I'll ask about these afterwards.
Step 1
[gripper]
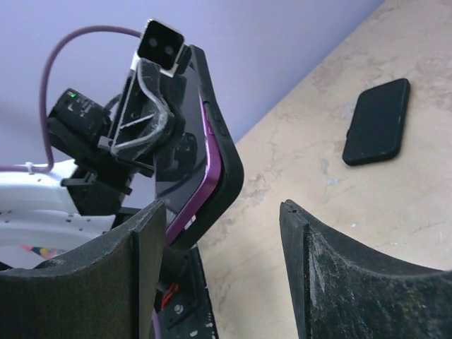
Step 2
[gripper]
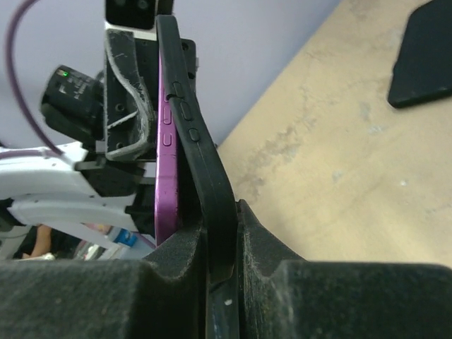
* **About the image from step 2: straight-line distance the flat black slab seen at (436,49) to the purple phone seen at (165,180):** 35.3 cm
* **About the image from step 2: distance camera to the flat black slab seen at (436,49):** 32.8 cm
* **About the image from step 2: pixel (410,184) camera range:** 29.1 cm
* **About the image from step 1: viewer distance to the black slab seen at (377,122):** 42.7 cm
